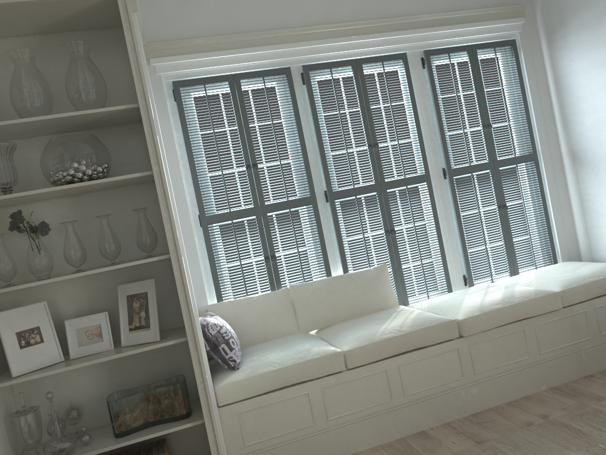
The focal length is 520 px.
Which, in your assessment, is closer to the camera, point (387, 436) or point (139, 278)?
point (139, 278)

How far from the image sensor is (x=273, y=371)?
3.01 m

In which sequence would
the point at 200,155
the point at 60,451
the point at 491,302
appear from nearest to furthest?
the point at 60,451
the point at 491,302
the point at 200,155

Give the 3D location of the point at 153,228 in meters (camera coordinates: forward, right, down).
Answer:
(2.67, -0.76, 0.01)

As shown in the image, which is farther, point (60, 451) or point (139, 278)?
point (139, 278)

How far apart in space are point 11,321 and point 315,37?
279 cm

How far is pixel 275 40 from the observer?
12.7 ft

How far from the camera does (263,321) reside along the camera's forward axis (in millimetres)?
3621

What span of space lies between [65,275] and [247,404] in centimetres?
124

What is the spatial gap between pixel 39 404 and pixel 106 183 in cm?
118

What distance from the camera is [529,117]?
173 inches

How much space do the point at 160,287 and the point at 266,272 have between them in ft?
3.55

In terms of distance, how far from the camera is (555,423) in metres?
2.99

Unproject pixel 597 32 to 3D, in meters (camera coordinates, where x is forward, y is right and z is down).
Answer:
(3.90, 2.19, -1.45)

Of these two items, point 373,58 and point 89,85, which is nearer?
point 89,85

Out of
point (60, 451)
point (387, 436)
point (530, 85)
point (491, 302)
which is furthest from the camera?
point (530, 85)

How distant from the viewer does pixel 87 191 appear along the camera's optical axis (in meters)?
2.68

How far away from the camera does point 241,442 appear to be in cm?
296

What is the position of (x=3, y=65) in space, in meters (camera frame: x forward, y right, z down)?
(2.66, -1.52, -0.82)

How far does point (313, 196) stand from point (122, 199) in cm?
151

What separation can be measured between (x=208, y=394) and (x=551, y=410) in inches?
82.3

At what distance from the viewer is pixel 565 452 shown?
2675 millimetres

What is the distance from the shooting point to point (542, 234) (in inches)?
173
